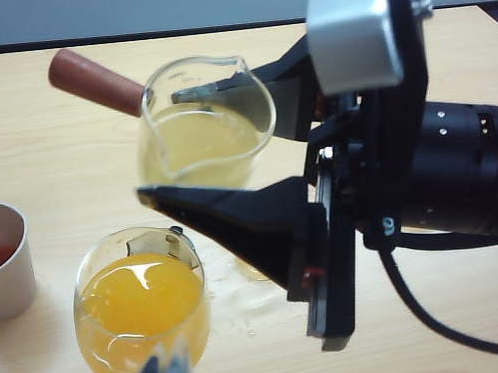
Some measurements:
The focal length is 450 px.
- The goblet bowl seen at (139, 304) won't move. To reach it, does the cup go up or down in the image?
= down
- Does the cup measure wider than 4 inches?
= No
